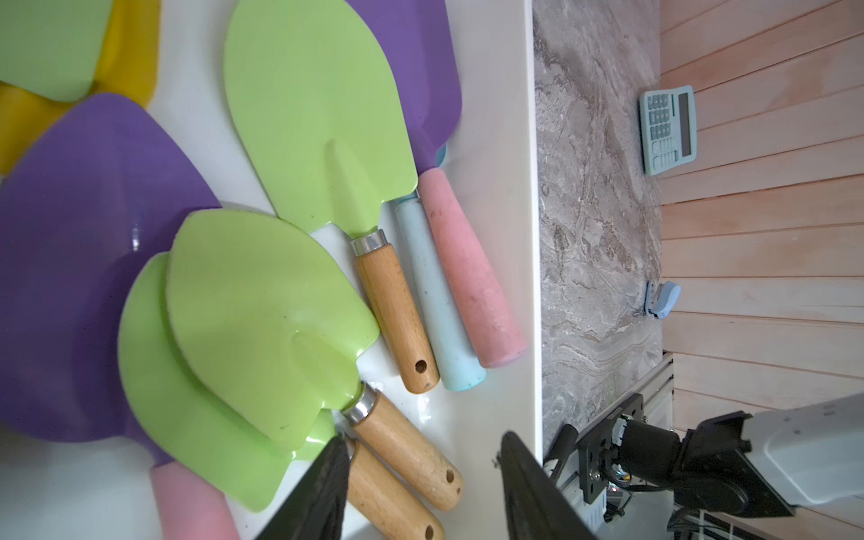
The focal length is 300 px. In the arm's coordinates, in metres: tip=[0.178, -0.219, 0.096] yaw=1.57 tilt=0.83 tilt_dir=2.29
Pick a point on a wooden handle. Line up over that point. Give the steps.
Wooden handle: pixel (385, 285)
Spot straight below the gripper: (336, 392)
Offset right in the image ≈ 0.022 m
Offset up in the image ≈ 0.048 m
Image right, in the arm's axes = (cos(yaw), sin(yaw)) = (cos(1.57), sin(1.57)) = (0.001, 1.000)
Image up, in the arm's axes = (-sin(yaw), cos(yaw)) = (-1.000, 0.001)
Move = offset right × image right + offset up × image up = 0.022 × (0.001, 1.000) + 0.048 × (-1.000, 0.001) = (-0.048, 0.022) m
Goal = tip + move = (0.178, -0.219) + (-0.048, 0.022) = (0.130, -0.197) m
Distance to move = √((-0.048)² + 0.022²) = 0.053 m
Lined up before the move (within 0.02 m)? 0.053 ≥ 0.02, so no
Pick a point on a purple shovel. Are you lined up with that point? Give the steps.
Purple shovel: pixel (409, 25)
Spot straight below the gripper: (336, 392)
Offset right in the image ≈ 0.034 m
Offset up in the image ≈ 0.181 m
Image right, in the arm's axes = (cos(yaw), sin(yaw)) = (cos(1.57), sin(1.57)) = (0.001, 1.000)
Image up, in the arm's axes = (-sin(yaw), cos(yaw)) = (-1.000, 0.001)
Move = offset right × image right + offset up × image up = 0.034 × (0.001, 1.000) + 0.181 × (-1.000, 0.001) = (-0.181, 0.034) m
Goal = tip + move = (0.178, -0.219) + (-0.181, 0.034) = (-0.003, -0.185) m
Distance to move = √((-0.181)² + 0.034²) = 0.184 m
Lined up (within 0.02 m)? 0.184 ≥ 0.02, so no
